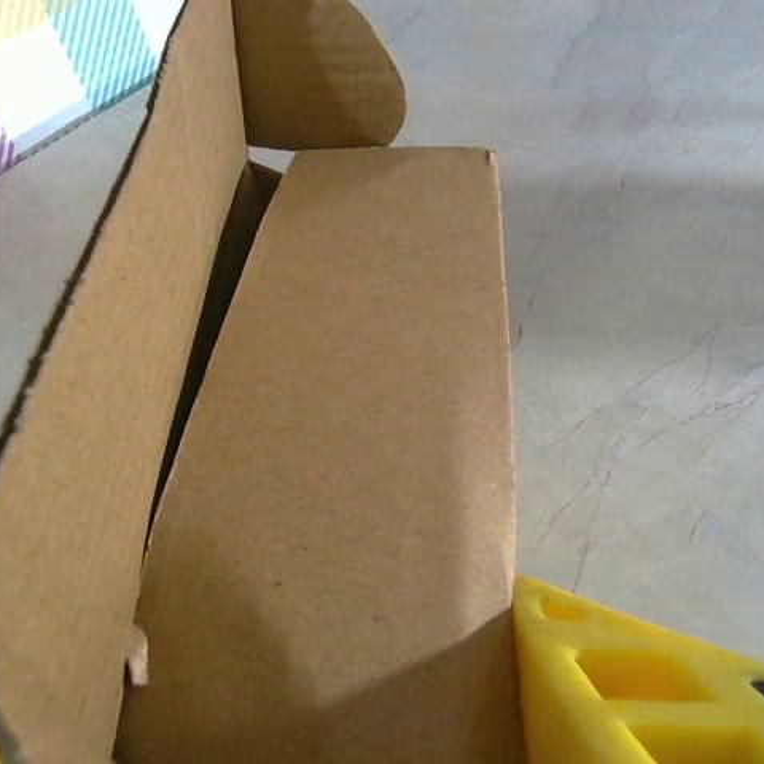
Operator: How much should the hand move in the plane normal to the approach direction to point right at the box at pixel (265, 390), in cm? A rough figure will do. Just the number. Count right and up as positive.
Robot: [-1, 3]
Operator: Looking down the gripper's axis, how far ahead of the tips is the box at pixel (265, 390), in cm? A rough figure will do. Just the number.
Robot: 2
